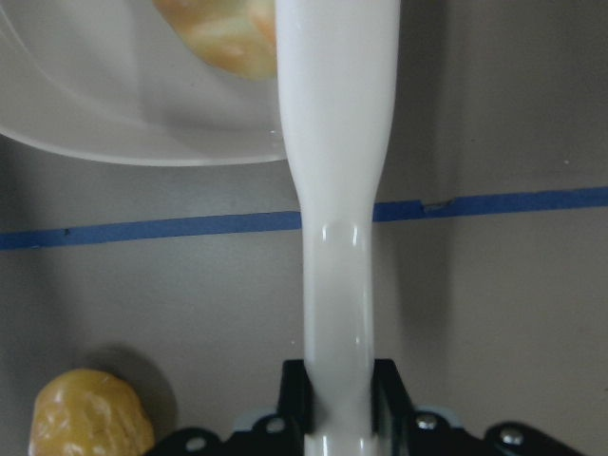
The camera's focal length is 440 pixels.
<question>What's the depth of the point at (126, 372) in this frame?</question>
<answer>around 10.3 inches</answer>
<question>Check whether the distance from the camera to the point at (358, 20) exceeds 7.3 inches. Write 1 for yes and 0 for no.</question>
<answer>0</answer>
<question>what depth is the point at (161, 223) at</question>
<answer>around 9.2 inches</answer>
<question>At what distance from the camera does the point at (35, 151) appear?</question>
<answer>around 9.0 inches</answer>
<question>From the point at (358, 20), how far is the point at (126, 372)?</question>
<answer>around 9.2 inches</answer>
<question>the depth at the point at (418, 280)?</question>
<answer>around 9.1 inches</answer>
